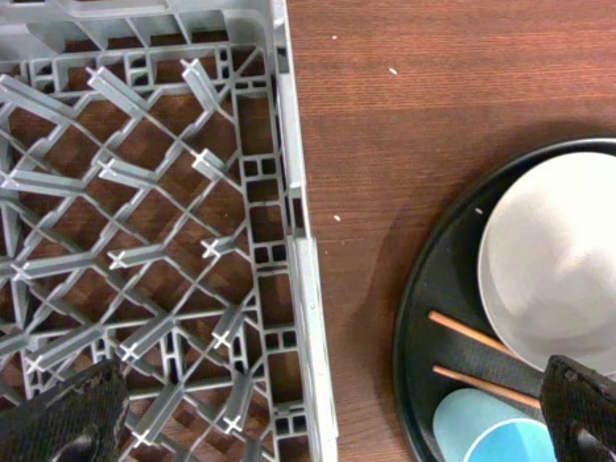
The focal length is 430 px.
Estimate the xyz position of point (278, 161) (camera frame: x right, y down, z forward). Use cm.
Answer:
(-2.2, -5.4, 33.4)

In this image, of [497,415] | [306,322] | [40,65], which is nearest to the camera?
[306,322]

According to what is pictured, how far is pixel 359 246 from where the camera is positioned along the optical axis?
35.3 cm

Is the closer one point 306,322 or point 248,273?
point 306,322

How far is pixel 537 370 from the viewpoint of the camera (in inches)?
13.92

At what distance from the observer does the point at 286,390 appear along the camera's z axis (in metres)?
0.342

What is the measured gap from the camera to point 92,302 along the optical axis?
0.339 metres

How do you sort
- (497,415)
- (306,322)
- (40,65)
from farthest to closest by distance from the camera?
(40,65) > (497,415) > (306,322)

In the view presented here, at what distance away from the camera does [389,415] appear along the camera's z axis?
0.354m

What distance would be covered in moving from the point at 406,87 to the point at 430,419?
27.7 centimetres

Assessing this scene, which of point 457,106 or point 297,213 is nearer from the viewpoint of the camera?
point 297,213

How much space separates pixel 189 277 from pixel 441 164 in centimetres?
22.3

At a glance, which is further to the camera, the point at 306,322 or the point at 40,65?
the point at 40,65

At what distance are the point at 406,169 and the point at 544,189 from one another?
11.5 centimetres

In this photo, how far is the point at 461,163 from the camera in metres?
0.355

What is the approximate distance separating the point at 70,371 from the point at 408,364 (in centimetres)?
26.3

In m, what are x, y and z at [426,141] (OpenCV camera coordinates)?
(0.100, -0.075, 0.354)

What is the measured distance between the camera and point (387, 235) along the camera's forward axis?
1.159 feet

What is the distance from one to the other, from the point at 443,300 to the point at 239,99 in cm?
23.2

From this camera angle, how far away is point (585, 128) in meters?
0.358

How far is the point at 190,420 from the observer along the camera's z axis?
1.119ft

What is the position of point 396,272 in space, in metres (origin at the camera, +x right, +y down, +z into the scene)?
(0.074, 0.035, 0.353)

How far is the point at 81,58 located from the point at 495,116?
0.332 meters
